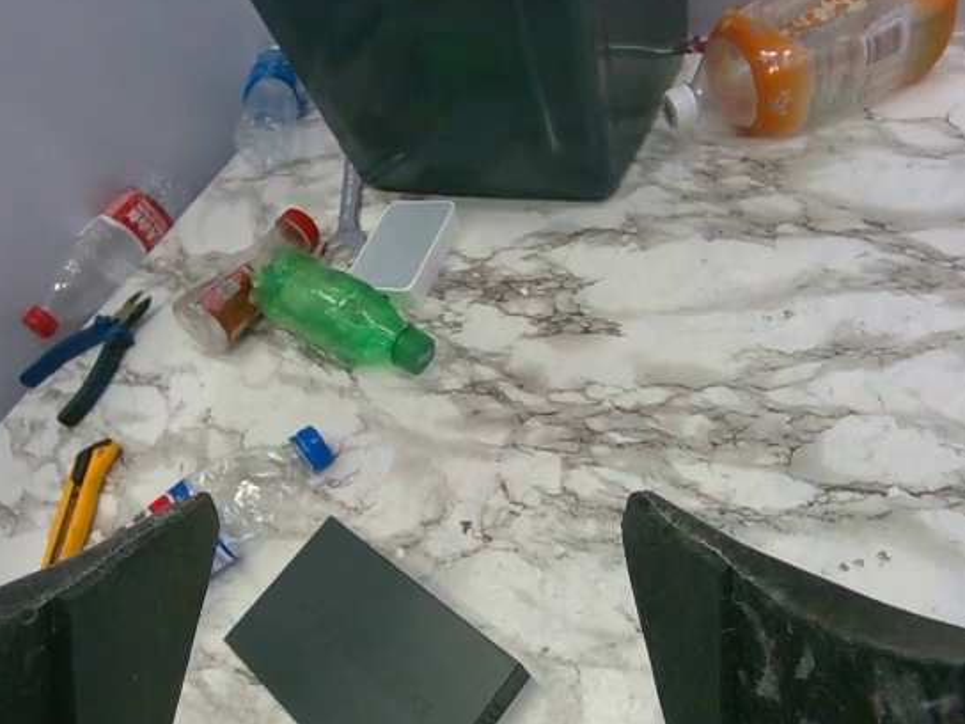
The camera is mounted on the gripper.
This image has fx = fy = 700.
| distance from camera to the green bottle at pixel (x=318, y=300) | 52.4 cm |
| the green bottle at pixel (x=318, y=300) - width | 5.6 cm |
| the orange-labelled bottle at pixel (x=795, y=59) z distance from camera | 47.9 cm |
